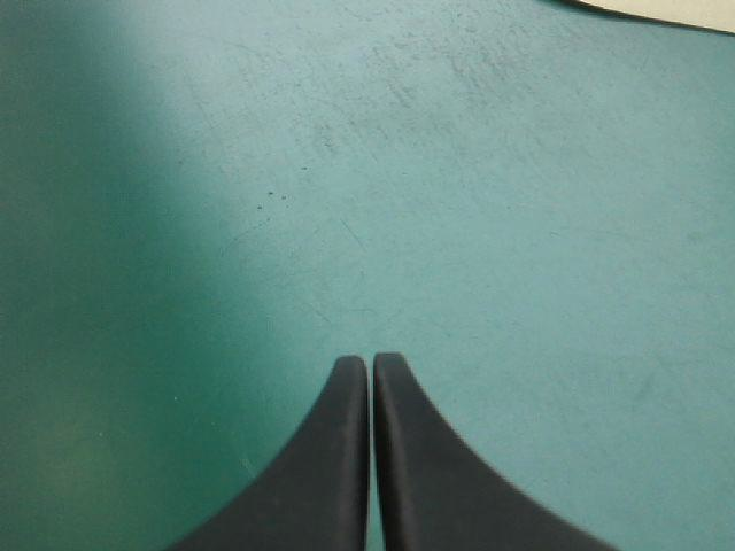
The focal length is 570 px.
Question: Is the point at (110, 25) nearer to the camera than the point at (418, 515), or the other way round?
Answer: point at (418, 515)

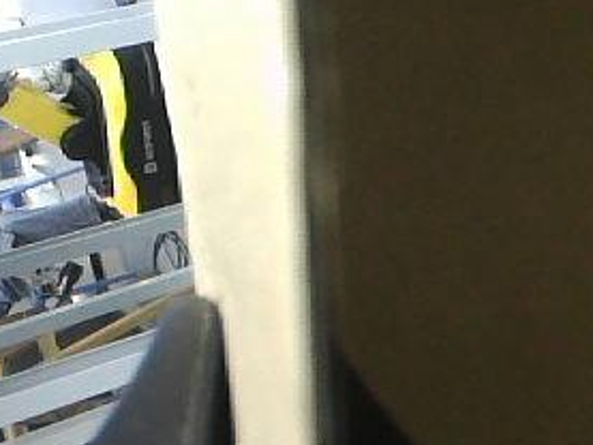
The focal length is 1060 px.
Question: Is the point at (142, 65) nearer to the camera than the point at (221, 319), or the other way round?
Answer: point at (221, 319)

